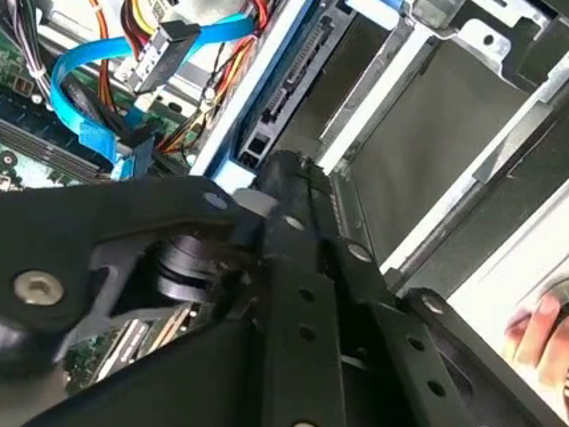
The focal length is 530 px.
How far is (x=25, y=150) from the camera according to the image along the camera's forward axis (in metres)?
0.33

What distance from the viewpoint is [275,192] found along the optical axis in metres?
0.14

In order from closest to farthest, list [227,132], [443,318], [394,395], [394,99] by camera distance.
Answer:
[394,395]
[443,318]
[227,132]
[394,99]

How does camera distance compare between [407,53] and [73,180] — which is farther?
[73,180]

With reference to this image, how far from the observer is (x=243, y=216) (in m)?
0.12

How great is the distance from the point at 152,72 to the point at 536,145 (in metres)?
0.12

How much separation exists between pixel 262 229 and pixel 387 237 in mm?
157

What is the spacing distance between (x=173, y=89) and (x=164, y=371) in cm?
28.0

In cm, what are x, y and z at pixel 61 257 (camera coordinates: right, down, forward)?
(-3.3, 0.6, 7.6)

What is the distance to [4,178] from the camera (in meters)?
0.34

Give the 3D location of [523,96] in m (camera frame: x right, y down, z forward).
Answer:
(0.079, -0.039, 0.178)

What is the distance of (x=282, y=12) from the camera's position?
17.4cm

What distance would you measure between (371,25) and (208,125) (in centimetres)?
12.9

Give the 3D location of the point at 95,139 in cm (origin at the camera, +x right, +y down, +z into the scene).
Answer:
(-5.8, -2.3, 15.8)

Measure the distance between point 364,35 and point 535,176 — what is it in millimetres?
71

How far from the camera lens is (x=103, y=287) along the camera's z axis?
0.305 ft

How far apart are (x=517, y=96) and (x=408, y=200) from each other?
8.6 centimetres

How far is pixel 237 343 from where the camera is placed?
0.08m

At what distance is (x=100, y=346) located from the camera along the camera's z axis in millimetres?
413

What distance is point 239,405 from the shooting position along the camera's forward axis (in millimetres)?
71

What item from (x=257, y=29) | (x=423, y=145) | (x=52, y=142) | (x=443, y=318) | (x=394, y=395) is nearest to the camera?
(x=394, y=395)

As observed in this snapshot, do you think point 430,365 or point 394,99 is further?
point 394,99

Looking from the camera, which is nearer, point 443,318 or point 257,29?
point 443,318
